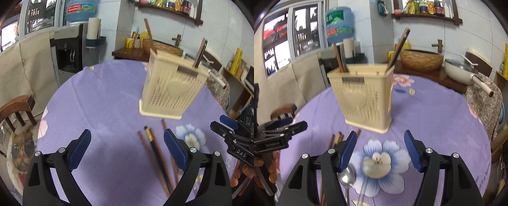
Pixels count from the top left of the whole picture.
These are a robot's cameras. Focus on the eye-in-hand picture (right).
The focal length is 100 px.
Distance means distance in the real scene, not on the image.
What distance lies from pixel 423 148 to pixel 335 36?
968 mm

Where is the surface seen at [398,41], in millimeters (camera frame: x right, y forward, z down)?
(207, 938, -764)

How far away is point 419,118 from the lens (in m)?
0.28

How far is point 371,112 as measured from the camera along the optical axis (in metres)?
0.22

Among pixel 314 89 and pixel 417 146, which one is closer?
pixel 417 146

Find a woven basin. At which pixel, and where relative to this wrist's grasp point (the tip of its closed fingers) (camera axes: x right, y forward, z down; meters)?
[420, 59], offset (0.276, 0.448, -0.365)

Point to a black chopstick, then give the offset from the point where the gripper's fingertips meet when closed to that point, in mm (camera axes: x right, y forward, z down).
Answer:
(398,49), offset (37, 51, -160)

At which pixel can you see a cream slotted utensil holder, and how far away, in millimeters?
[363, 98], 194 millimeters

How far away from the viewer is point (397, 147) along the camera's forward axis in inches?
8.28

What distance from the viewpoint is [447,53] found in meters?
0.71

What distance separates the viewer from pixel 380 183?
146 mm

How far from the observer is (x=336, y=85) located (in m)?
0.20

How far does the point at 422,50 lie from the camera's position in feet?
2.83

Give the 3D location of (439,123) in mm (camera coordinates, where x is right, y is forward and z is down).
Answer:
(174, 249, 48)

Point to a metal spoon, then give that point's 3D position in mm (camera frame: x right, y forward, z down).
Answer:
(348, 176), at (-66, 151, 138)

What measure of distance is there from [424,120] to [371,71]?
7.96 inches

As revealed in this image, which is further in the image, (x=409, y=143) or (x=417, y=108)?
(x=417, y=108)

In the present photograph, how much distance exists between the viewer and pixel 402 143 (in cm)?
22.0

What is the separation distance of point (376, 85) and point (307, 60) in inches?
39.45

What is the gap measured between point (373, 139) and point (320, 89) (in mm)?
1012

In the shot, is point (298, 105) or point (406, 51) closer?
point (406, 51)

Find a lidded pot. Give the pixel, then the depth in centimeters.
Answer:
(460,69), 41.1 centimeters
